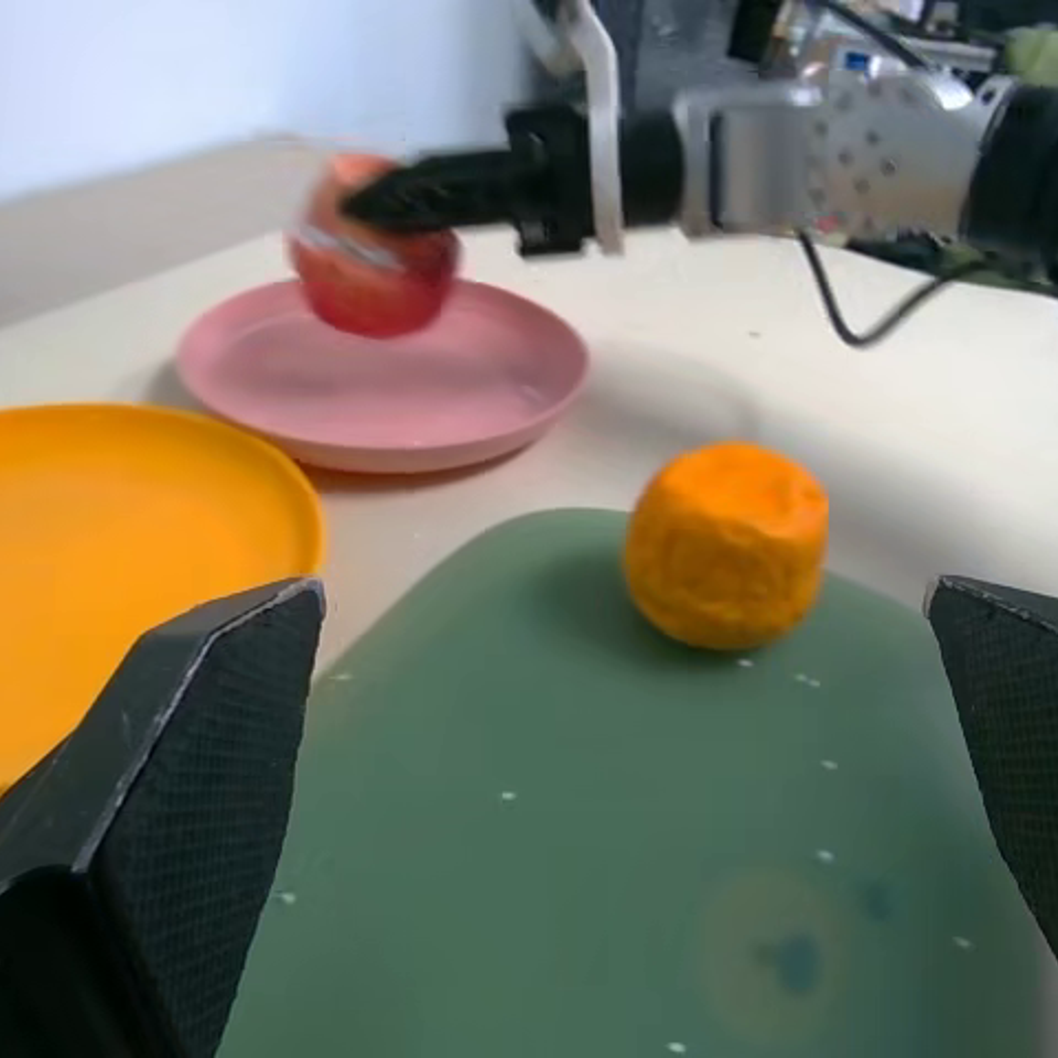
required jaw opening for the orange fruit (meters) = 0.062
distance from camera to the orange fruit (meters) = 0.258
